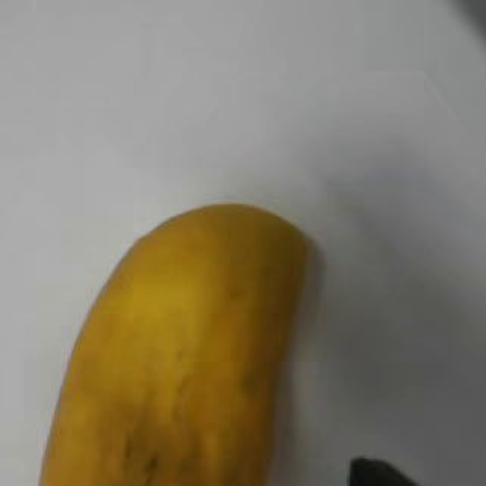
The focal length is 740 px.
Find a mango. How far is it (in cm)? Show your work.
Location: (170, 401)
Opposite edges: (64, 380), (272, 427)
Size in pixels = √((272 − 64)² + (427 − 380)²) = 213 px
Physical size ≈ 6.0 cm
Distance = focal length × physical size ÷ size in pixels = 740 × 6.0 ÷ 213 = 20.8 cm
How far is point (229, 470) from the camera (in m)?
0.20
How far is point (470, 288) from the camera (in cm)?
22.5
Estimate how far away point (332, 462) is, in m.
0.23
